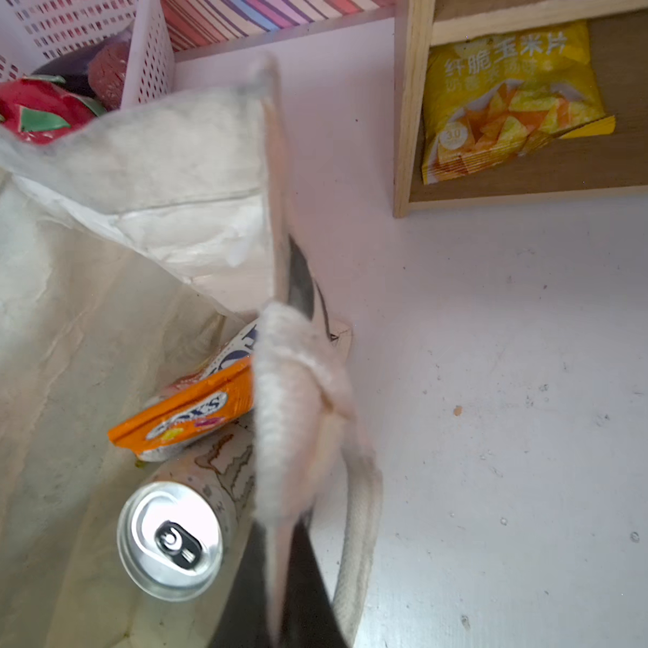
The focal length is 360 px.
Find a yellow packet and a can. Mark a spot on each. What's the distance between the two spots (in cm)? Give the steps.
Yellow packet: pixel (509, 86), depth: about 28.2 cm
Can: pixel (181, 514), depth: about 17.6 cm
Gap across the image: about 34.5 cm
Depth gap = 28.2 - 17.6 = 10.6 cm
Straight-line distance = sqrt(gap across the image^2 + depth gap^2) = sqrt(34.5^2 + 10.6^2) = 36.1 cm
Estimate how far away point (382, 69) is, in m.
0.376
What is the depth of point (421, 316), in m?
0.310
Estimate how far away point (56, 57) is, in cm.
48.0
